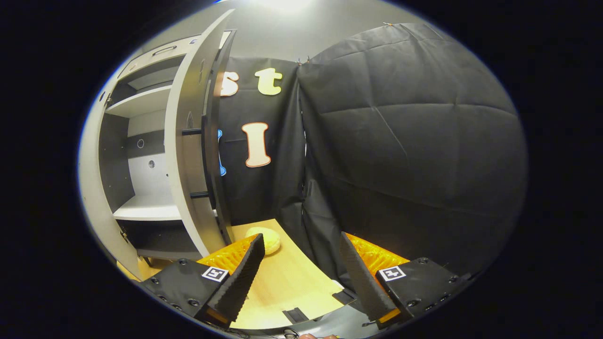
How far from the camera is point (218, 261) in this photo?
0.264 feet

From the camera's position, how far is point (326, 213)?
969 mm

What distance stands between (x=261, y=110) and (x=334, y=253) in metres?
1.244

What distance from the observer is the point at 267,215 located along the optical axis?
3.477 feet

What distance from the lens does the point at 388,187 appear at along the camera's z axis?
49.7 cm

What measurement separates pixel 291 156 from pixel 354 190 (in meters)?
0.540

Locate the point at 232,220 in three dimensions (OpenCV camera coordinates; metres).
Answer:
(-0.472, 0.361, 0.894)

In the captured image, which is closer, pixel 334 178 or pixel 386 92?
pixel 386 92

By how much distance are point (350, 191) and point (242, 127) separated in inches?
29.32

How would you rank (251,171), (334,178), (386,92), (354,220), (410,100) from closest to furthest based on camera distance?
(410,100) → (386,92) → (354,220) → (334,178) → (251,171)

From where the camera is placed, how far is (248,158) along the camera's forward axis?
0.896 metres

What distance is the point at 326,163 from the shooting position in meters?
0.852

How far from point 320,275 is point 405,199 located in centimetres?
47.2

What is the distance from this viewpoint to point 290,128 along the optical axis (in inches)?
40.00

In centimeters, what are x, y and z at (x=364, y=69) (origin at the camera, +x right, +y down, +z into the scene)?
(27.1, -51.4, 46.5)

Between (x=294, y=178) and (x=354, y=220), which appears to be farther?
(x=294, y=178)

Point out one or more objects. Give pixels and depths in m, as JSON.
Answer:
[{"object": "counter", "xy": [287, 282], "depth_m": 0.438}]

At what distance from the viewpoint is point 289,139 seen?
1027mm
